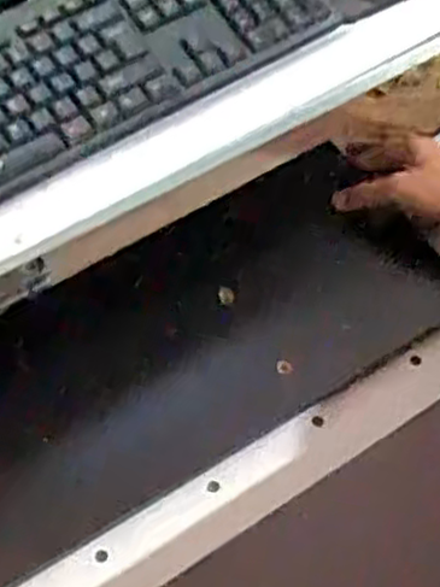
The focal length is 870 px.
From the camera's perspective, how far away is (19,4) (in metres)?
0.677

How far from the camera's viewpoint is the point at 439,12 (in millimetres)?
744

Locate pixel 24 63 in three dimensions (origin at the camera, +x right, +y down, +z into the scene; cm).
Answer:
(-14.3, -16.7, 64.8)

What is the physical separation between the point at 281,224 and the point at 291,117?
101mm

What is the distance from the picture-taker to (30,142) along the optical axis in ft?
2.050

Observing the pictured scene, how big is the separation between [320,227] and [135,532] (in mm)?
313

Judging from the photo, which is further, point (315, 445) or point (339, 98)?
point (339, 98)

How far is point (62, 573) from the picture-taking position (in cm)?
63.2

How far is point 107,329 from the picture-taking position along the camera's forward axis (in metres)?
0.734

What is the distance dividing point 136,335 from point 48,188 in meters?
0.170

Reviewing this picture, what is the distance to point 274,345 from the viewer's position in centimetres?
75.7

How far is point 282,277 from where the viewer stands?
76.1 cm

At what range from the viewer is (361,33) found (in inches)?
28.36

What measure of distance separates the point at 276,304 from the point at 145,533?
0.230 m

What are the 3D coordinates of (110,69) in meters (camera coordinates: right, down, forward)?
(-0.081, -0.164, 0.654)

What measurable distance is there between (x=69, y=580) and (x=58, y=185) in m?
0.289

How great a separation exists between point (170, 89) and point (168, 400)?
264 mm

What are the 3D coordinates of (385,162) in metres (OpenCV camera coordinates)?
(0.144, -0.114, 0.776)

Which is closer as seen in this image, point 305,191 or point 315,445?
point 315,445

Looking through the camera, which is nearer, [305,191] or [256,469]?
[256,469]

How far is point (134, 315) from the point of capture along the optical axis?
73.8cm
